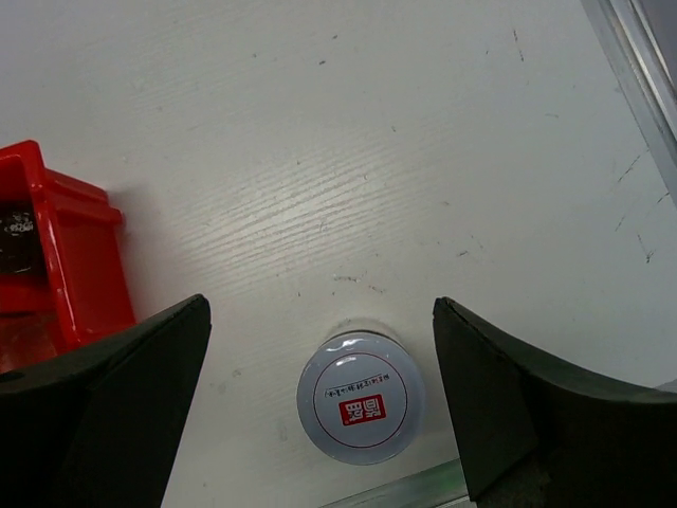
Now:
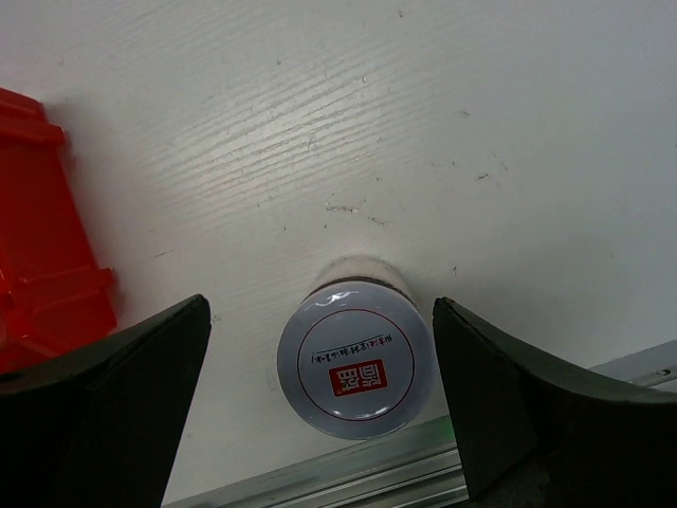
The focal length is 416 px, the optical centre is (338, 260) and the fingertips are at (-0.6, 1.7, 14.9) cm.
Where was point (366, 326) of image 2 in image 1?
[369, 366]
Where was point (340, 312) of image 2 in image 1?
[348, 355]
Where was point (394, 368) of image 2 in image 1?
[391, 402]
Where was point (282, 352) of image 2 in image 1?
[302, 389]
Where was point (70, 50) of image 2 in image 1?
[134, 152]
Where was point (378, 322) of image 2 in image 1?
[378, 363]
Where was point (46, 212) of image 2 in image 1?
[103, 277]
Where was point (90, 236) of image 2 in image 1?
[133, 299]
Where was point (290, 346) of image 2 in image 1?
[308, 383]
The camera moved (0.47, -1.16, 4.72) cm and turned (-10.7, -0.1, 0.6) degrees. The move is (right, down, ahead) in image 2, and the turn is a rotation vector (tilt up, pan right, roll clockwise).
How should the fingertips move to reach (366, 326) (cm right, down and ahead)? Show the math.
In image 1: (369, 366)
Lens distortion: small
Corrected for the turn = (369, 366) rotated by (10.7, 0.1, -0.6) degrees = (369, 286)
Disparity in y = 286 − 326 = -40 px
Pixels from centre = 286 − 260 = 26 px
Depth = (focal length × move down − pixels from centre × move ahead) ÷ disparity = (416 × (-1.16) − 26 × 4.72) ÷ (-40) = (-482.56 − 122.72) ÷ (-40) = -605.28 ÷ (-40) = 15.1 cm
Right of the camera = (x − centre x) × depth ÷ focal length = (366 − 338) × 15.1 ÷ 416 = 1.0 cm
Down from the camera = (y − centre y) × depth ÷ focal length = (326 − 260) × 15.1 ÷ 416 = 2.4 cm
From the fingertips = (right, down, depth) − fingertips = (1.0, 2.4, 15.1) − (-0.6, 1.7, 14.9) = (1.6, 0.7, 0.2) cm
Between the fingers? yes
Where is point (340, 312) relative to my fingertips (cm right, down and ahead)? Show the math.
In image 1: (348, 355)
Lens distortion: small
Corrected for the turn = (348, 355) rotated by (10.7, 0.1, -0.6) degrees = (349, 276)
Disparity in y = 276 − 312 = -36 px
Pixels from centre = 276 − 260 = 16 px
Depth = (focal length × move down − pixels from centre × move ahead) ÷ disparity = (416 × (-1.16) − 16 × 4.72) ÷ (-36) = (-482.56 − 75.52) ÷ (-36) = -558.08 ÷ (-36) = 15.5 cm
Right of the camera = (x − centre x) × depth ÷ focal length = (340 − 338) × 15.5 ÷ 416 = 0.1 cm
Down from the camera = (y − centre y) × depth ÷ focal length = (312 − 260) × 15.5 ÷ 416 = 1.9 cm
From the fingertips = (right, down, depth) − fingertips = (0.1, 1.9, 15.5) − (-0.6, 1.7, 14.9) = (0.7, 0.2, 0.6) cm
Between the fingers? yes
